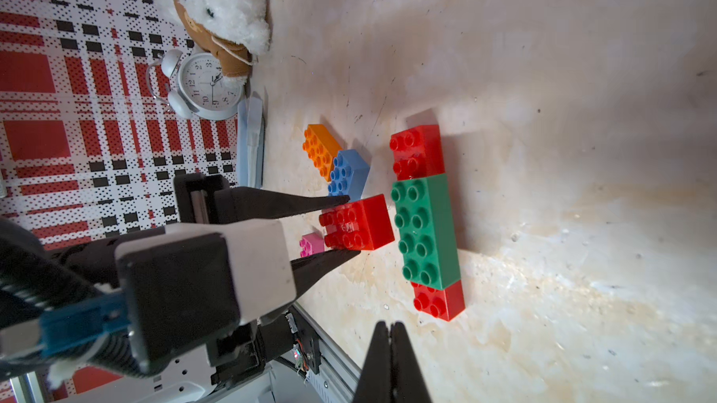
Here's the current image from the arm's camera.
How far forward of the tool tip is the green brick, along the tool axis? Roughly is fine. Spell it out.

Seven centimetres

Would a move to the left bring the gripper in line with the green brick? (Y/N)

N

